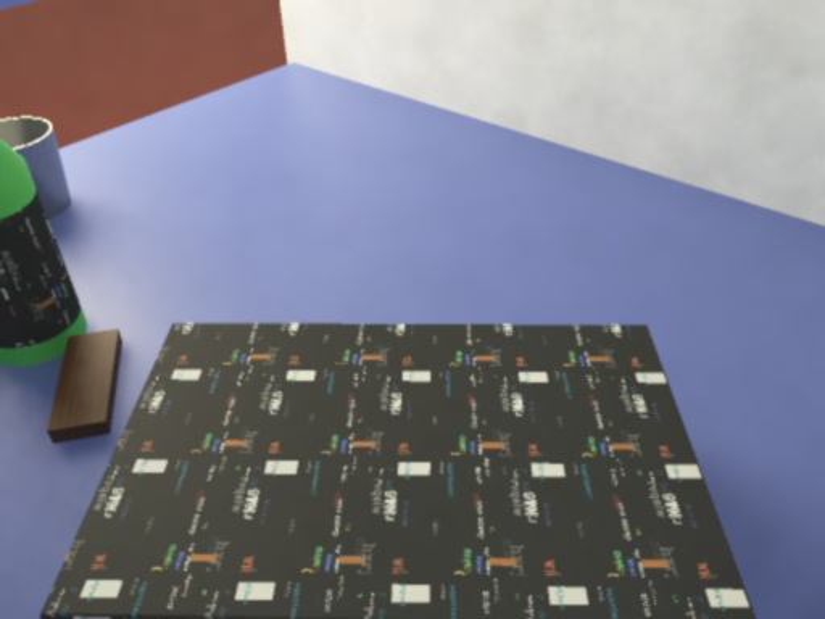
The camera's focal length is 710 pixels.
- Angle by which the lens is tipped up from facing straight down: 52°
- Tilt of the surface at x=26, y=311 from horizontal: 90°
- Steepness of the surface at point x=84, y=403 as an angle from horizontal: 0°
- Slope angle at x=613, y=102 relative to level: 90°
